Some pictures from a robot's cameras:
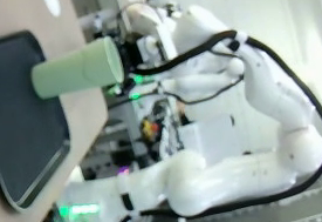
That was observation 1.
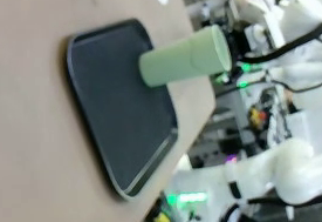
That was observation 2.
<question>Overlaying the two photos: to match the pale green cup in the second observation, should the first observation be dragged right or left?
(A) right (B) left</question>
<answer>A</answer>
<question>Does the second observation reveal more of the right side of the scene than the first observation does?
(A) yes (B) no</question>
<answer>B</answer>
